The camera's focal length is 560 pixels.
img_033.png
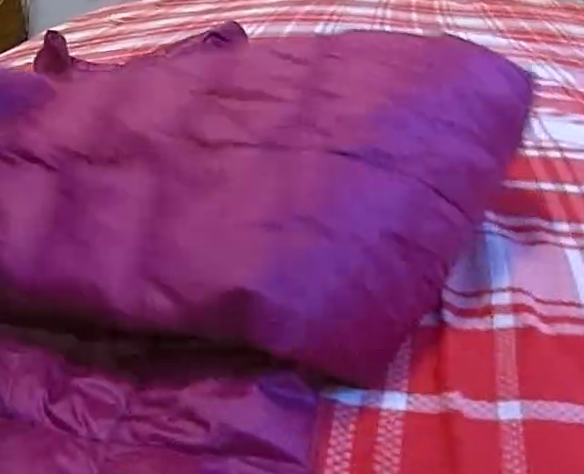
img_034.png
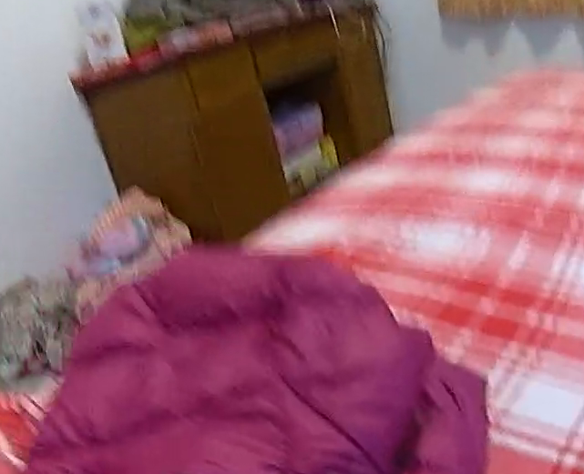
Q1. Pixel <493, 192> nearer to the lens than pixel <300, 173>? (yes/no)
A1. Yes

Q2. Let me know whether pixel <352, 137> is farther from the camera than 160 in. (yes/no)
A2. No

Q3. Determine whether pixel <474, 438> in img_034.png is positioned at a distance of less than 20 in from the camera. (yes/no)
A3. Yes

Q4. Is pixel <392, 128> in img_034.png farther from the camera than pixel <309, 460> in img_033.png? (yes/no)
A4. Yes

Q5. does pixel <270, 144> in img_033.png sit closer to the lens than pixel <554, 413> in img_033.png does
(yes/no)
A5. No

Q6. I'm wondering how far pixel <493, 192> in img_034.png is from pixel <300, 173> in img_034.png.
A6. 67.0 in

